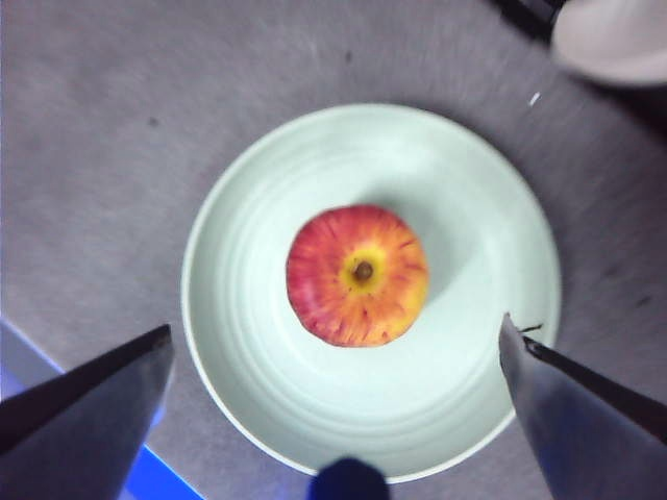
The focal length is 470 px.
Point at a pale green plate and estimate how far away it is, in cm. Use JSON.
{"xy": [262, 207], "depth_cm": 27.0}
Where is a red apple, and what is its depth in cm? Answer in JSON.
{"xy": [357, 274], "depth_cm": 20.7}
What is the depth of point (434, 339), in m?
0.270
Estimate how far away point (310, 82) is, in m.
0.279
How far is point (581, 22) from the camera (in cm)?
19.8
